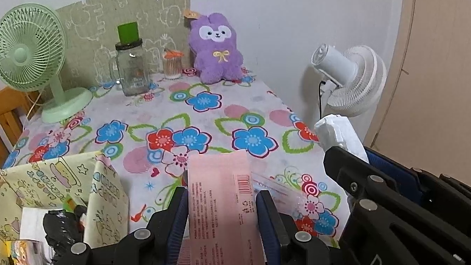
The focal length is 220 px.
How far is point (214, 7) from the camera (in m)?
0.582
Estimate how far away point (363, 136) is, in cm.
119.5
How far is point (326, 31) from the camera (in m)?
0.723
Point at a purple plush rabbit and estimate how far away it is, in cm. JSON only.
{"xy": [219, 59], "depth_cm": 54.5}
